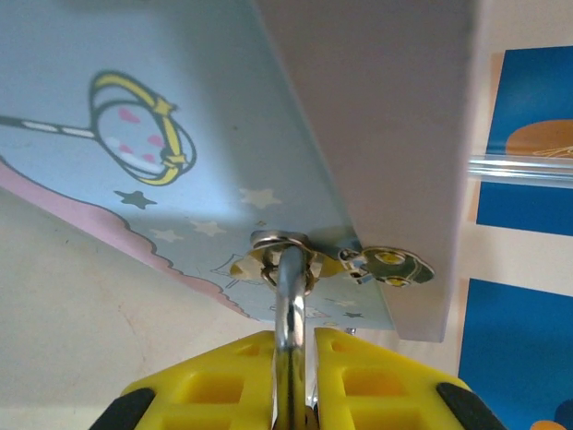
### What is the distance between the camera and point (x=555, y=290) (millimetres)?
609 millimetres

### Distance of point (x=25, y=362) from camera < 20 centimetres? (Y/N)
Y

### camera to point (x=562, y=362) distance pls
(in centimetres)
56.4 centimetres

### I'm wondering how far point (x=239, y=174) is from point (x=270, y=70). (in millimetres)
22 millimetres

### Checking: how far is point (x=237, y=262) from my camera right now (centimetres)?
9.5 centimetres

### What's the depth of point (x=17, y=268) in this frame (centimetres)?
8.8 centimetres

